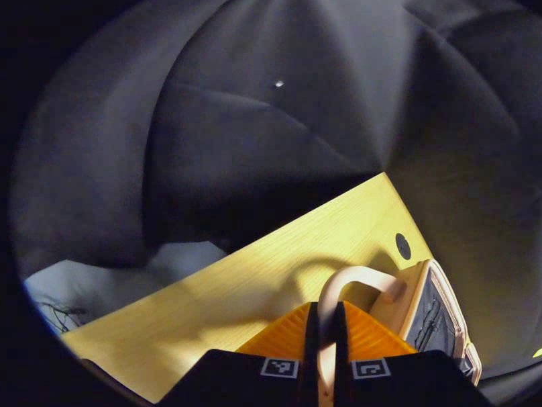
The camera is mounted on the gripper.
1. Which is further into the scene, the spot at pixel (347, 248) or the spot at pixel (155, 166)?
The spot at pixel (155, 166).
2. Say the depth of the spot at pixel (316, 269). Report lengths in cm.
18.7 centimeters.
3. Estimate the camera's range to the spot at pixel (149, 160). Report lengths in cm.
33.7 centimeters.
